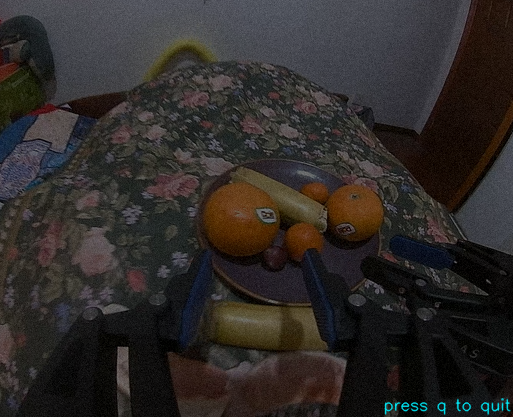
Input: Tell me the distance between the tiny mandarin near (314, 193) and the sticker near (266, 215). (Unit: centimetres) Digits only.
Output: 8
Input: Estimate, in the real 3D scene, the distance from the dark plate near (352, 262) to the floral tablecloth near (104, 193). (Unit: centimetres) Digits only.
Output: 27
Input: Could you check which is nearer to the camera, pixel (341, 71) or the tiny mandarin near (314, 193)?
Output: tiny mandarin near (314, 193)
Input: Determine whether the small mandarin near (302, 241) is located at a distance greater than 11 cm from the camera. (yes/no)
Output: Yes.
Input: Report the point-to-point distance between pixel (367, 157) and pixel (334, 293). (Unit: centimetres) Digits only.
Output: 39
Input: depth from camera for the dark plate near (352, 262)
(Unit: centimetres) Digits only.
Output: 22
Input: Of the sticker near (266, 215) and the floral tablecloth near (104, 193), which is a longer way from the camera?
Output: floral tablecloth
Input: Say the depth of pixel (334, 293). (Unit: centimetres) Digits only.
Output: 8
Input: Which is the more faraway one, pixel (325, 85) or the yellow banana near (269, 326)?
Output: pixel (325, 85)
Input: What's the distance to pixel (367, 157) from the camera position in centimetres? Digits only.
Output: 40
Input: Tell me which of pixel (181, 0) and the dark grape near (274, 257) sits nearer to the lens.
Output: dark grape near (274, 257)
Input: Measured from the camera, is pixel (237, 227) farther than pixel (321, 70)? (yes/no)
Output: No.
